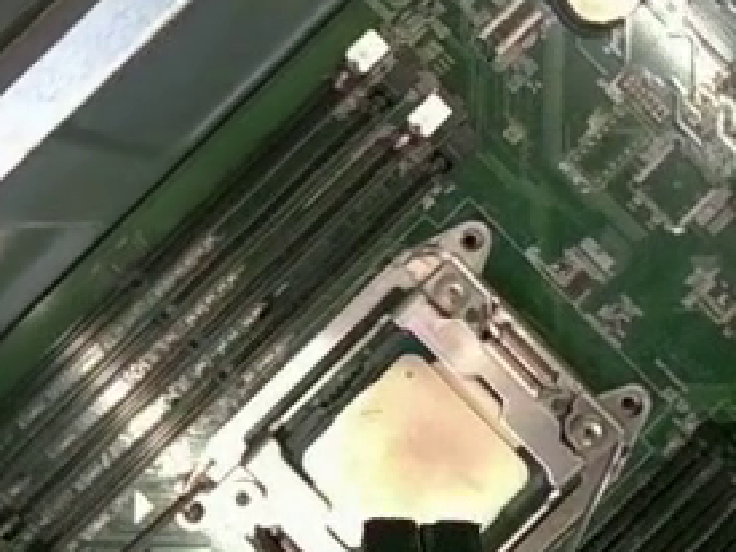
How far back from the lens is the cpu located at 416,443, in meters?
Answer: roughly 0.255 m
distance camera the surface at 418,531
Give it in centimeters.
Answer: roughly 15.2 cm
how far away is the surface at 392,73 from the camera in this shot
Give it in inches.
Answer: roughly 9.4 in
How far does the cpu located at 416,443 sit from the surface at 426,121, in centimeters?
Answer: roughly 7.5 cm
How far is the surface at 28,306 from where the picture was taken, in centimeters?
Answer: roughly 25.8 cm
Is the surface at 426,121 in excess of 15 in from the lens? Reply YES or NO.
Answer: NO
